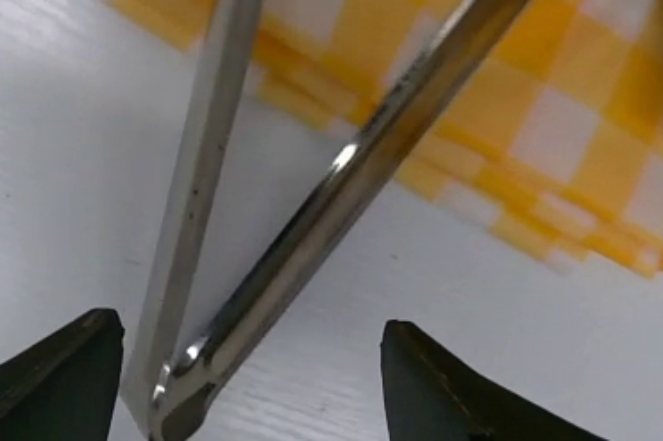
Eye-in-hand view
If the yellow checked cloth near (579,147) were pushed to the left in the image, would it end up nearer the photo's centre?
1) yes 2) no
1
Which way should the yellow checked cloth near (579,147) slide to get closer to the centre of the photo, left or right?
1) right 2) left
2
